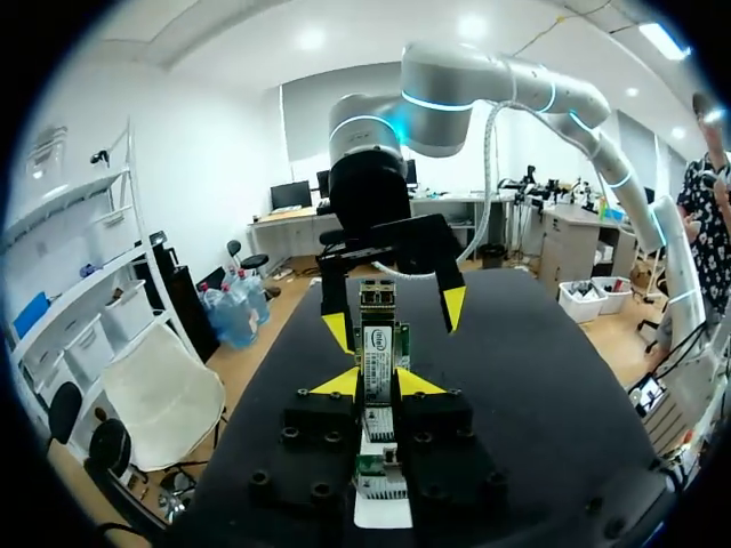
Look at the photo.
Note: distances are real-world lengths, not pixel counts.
Going straight from pixel x=531, y=258 to pixel x=240, y=228 covers 10.7 ft.
The camera is separated from pixel x=246, y=126 by 7.3 ft.
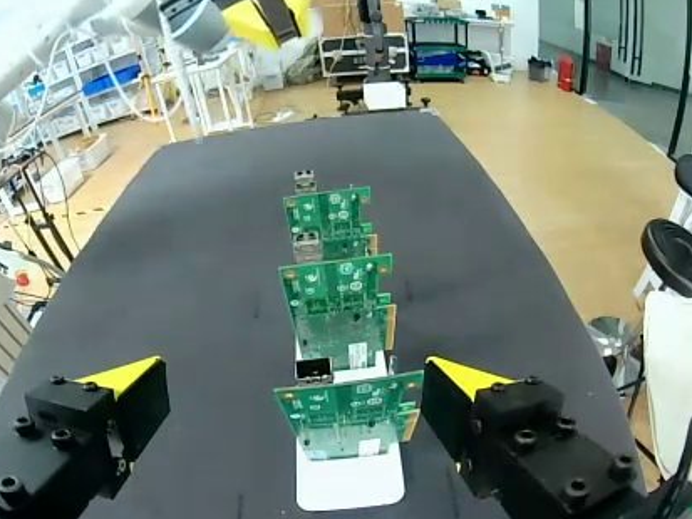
Going straight from pixel x=580, y=77 to pixel x=233, y=246 covers 14.8 ft.
The camera is separated from pixel x=322, y=328 by 0.8 ft.
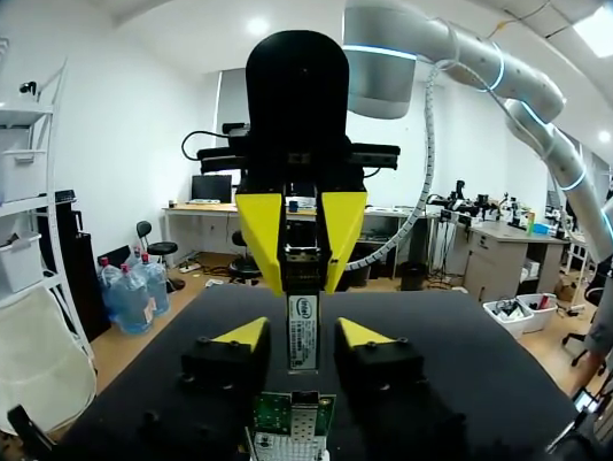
Going straight from pixel x=195, y=36 to pixel x=157, y=229 covers 7.0 ft.
The camera is separated from pixel x=209, y=275 by 8.2 ft.
